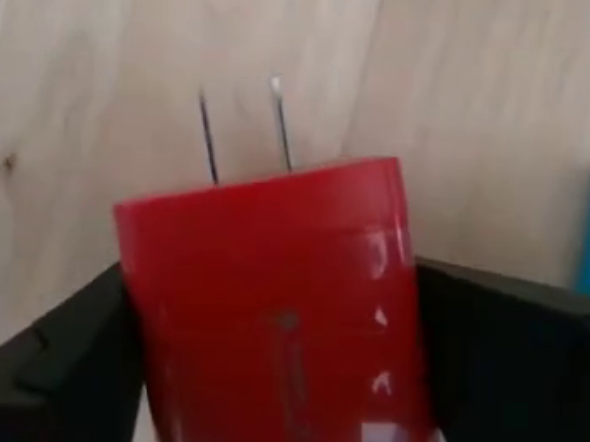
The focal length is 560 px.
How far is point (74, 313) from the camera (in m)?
0.079
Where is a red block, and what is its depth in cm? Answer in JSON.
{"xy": [280, 313], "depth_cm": 8.3}
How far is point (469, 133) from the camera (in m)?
0.113
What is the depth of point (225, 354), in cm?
8.4
